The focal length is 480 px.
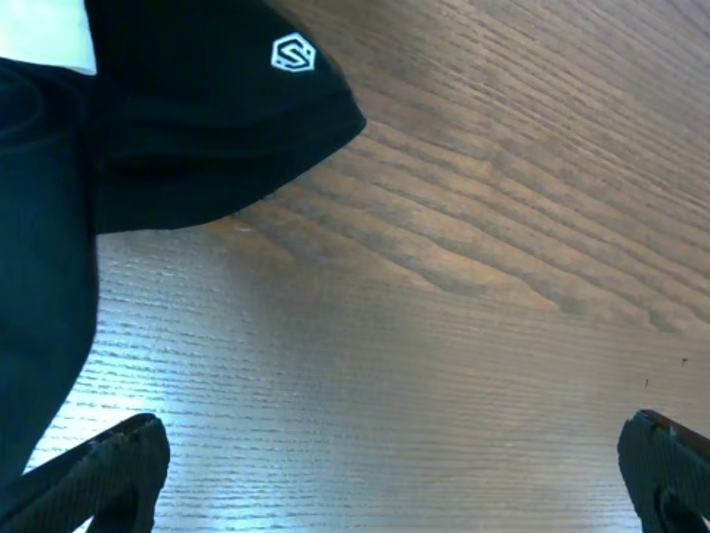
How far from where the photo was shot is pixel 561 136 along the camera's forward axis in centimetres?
26.0

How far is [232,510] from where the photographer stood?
0.732 feet

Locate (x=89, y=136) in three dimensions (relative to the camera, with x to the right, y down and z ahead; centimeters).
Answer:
(-8.9, -4.4, 16.9)

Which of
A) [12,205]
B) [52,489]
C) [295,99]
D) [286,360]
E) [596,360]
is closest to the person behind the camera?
[52,489]

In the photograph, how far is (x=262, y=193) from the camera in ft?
0.67

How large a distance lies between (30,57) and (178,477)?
0.546 feet

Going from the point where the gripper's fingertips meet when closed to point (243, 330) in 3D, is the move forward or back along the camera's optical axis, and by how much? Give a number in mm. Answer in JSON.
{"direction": "forward", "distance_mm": 120}

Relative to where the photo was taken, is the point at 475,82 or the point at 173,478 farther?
the point at 475,82

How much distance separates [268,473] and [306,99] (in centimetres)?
16.7

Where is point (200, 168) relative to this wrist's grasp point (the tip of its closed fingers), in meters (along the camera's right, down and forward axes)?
(-0.065, -0.071, 0.091)

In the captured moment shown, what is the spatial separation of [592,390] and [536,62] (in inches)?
7.87

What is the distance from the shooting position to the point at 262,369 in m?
0.22

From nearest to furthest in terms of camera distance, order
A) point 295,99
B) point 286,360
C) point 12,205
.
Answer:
point 12,205 → point 295,99 → point 286,360

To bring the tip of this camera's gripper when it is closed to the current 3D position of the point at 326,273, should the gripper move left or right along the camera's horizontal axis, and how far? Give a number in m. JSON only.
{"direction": "left", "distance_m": 0.020}

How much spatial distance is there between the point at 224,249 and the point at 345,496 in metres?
0.14

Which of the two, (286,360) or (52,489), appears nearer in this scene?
(52,489)

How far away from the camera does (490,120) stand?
0.799ft

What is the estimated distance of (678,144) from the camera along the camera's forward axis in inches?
11.51

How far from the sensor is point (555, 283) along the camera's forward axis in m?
0.27

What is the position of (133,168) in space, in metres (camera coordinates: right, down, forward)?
(-0.078, -0.035, 0.178)

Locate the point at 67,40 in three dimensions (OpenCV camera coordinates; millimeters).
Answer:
(-86, -68, 151)

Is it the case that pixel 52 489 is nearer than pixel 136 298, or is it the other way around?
pixel 52 489

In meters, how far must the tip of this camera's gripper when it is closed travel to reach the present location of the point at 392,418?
0.16

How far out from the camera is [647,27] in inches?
10.69

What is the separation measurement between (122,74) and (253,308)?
4.00 inches

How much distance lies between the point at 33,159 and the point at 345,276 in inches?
4.91

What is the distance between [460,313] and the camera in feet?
0.83
